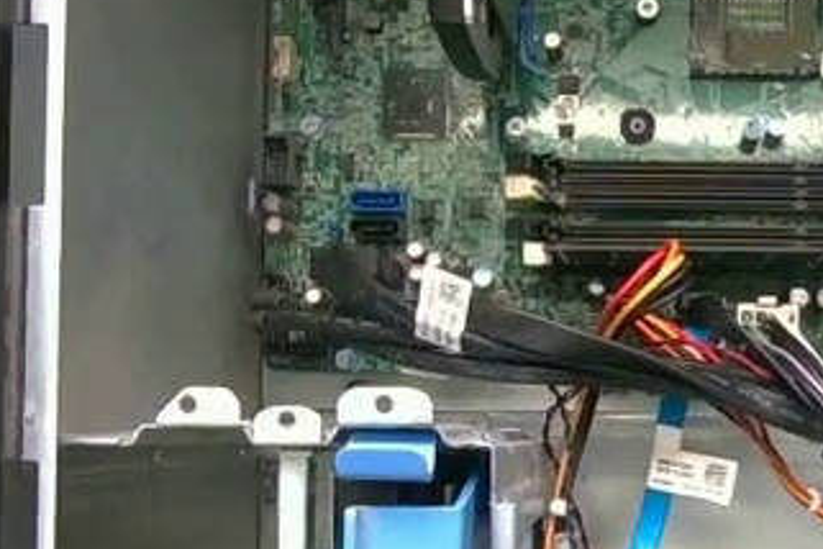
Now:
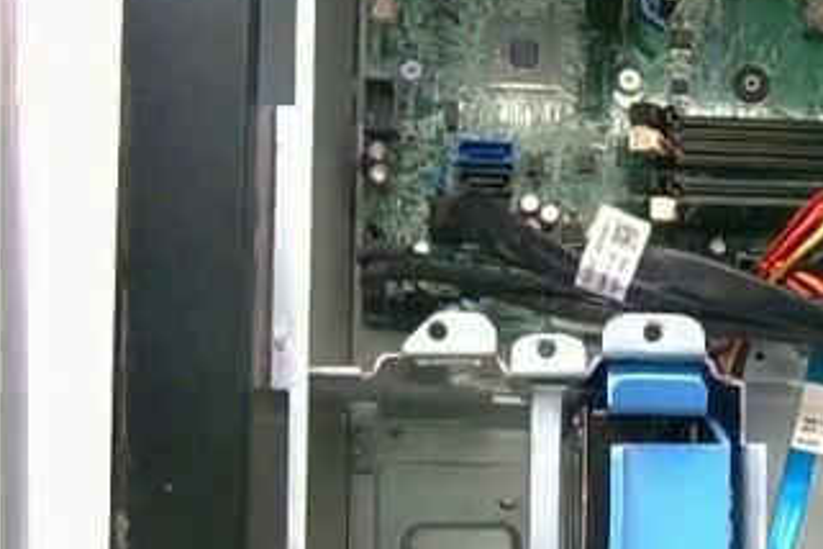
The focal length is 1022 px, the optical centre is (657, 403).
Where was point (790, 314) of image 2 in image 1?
[622, 363]
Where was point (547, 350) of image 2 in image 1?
[287, 421]
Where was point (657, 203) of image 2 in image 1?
[529, 249]
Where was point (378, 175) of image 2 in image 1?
[273, 226]
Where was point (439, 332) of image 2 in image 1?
[190, 405]
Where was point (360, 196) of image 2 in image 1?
[266, 243]
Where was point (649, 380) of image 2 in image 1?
[376, 450]
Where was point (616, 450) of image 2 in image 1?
[349, 512]
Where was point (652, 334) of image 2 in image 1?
[383, 406]
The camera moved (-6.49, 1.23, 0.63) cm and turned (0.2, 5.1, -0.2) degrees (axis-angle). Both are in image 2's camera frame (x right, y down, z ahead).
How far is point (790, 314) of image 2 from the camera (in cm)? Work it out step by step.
In image 1: (622, 363)
Lens distortion: small
Corrected for the turn = (622, 363) rotated by (-0.2, -5.1, 0.2) degrees = (531, 366)
Disparity in x = 531 − 790 = -259 px
Pixels from centre = 531 − 657 = -126 px
Depth = (focal length × move right − pixels from centre × move ahead) / disparity = (1022 × (-6.49) − (-126) × 0.63) / (-259) = (-6632.78 − (-79.38)) / (-259) = -6553.4 / (-259) = 25.3 cm
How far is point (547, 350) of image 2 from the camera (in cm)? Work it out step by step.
In image 1: (287, 421)
Lens distortion: small
Corrected for the turn = (287, 421) rotated by (-0.2, -5.1, 0.2) degrees = (180, 424)
Disparity in x = 180 − 547 = -367 px
Pixels from centre = 180 − 657 = -477 px
Depth = (focal length × move right − pixels from centre × move ahead) / disparity = (1022 × (-6.49) − (-477) × 0.63) / (-367) = (-6632.78 − (-300.51)) / (-367) = -6332.27 / (-367) = 17.3 cm
